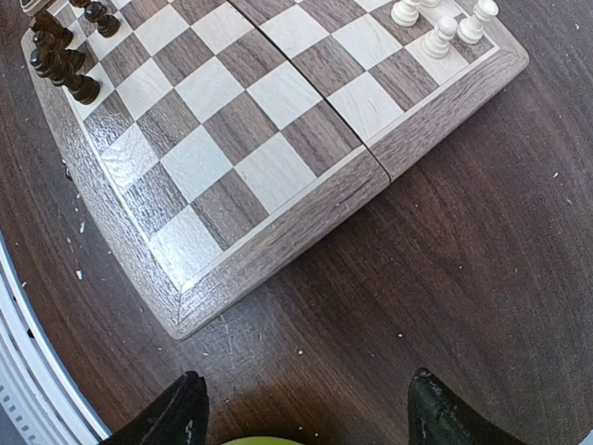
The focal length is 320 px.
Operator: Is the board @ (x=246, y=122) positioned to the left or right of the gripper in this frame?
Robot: Left
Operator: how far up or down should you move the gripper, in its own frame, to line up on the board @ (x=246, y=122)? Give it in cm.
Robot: Up 7.1cm
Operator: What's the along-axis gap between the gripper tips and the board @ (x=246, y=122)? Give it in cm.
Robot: 9.9cm
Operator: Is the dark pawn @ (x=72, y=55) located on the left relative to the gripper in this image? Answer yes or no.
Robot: Yes
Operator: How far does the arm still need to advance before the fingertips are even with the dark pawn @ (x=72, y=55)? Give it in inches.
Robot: 4.7in
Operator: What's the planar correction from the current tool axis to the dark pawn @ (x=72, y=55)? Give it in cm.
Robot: Left 15.4cm, then up 12.7cm
